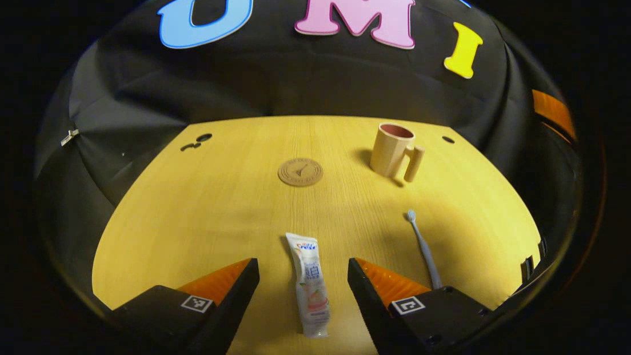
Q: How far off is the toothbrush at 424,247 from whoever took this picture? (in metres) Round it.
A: 0.23m or so.
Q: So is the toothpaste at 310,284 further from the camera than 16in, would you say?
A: No.
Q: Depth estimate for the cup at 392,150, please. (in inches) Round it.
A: Estimated at 13in.
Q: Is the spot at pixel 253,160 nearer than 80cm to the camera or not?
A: Yes.
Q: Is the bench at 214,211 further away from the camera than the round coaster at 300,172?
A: No.
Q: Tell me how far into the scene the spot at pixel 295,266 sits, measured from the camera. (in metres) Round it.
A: The spot at pixel 295,266 sits about 0.21m away.
